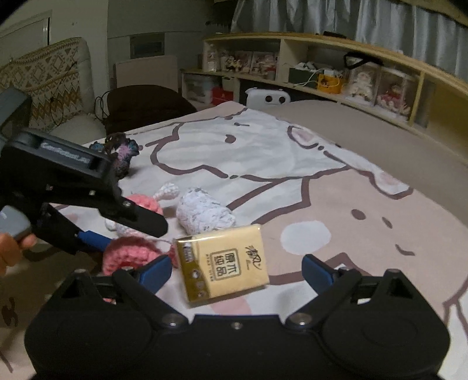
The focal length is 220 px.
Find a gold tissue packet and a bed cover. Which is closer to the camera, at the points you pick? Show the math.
Gold tissue packet: at (224, 264), depth ≈ 16.7 cm
Bed cover: at (292, 164), depth ≈ 35.9 cm
Comparison: 16.7 < 35.9
Answer: gold tissue packet
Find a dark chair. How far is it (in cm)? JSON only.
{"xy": [140, 105], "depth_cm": 94.7}
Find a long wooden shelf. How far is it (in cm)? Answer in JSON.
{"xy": [336, 73], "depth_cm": 84.5}
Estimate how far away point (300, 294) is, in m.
0.182
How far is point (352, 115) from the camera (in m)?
0.679
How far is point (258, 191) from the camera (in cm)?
29.3
